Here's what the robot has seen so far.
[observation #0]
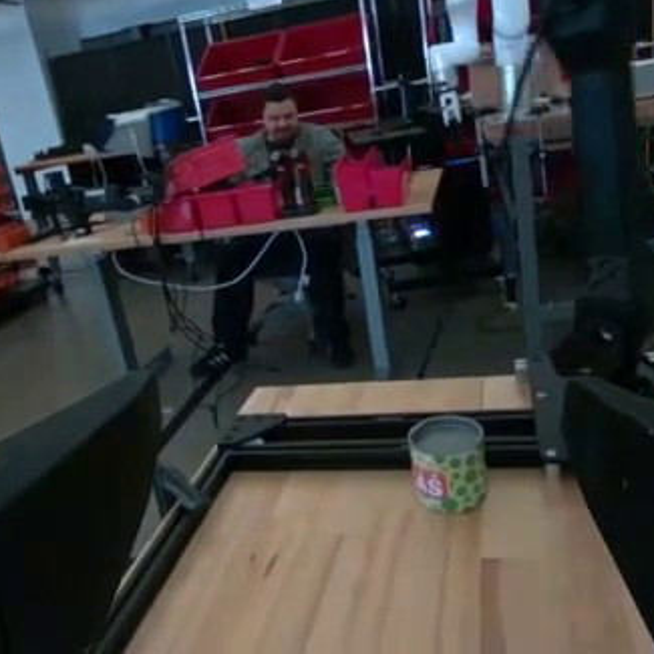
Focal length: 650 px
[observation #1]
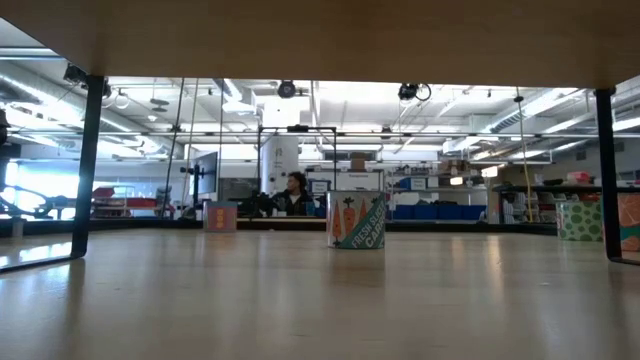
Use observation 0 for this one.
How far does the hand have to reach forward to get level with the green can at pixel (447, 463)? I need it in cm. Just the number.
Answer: 35.6
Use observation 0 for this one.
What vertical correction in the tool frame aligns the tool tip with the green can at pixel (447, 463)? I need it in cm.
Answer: down by 25.3
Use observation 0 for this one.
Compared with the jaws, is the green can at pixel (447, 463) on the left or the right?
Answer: right
